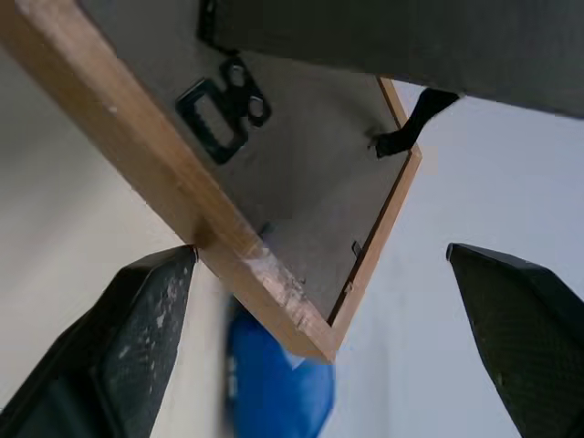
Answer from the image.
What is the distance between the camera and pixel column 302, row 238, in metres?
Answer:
0.126 m
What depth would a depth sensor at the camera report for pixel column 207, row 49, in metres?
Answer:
0.096 m
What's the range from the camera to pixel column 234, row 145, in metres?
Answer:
0.103 m
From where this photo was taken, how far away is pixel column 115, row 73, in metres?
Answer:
0.076 m
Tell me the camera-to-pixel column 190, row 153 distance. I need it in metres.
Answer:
0.089 m
